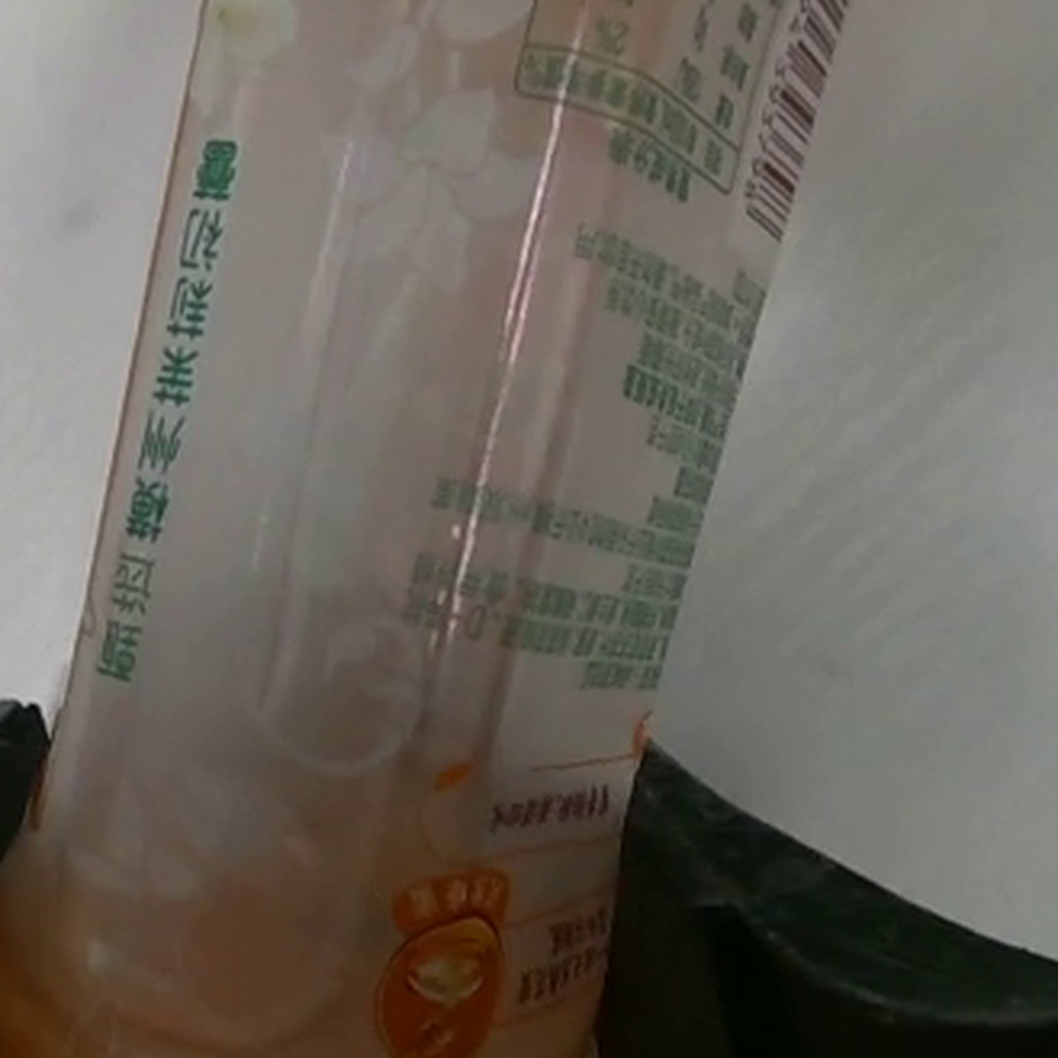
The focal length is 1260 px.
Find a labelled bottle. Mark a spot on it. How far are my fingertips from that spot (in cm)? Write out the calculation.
Where the fingertips would meet: pixel (303, 721), depth ≈ 14.9 cm
Labelled bottle: pixel (512, 59), depth ≈ 8.8 cm
Ahead = object depth − fingertip depth = 8.8 − 14.9 = -6.1 cm
Right of the fingertips ≈ 1.7 cm
Down from the fingertips ≈ -5.3 cm
Straight-line distance = √(ahead² + right² + down²) = √((-6.1)² + 1.7² + (-5.3)²) = 8.3 cm
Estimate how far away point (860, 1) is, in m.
0.135
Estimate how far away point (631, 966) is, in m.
0.106
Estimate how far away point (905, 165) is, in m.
0.135
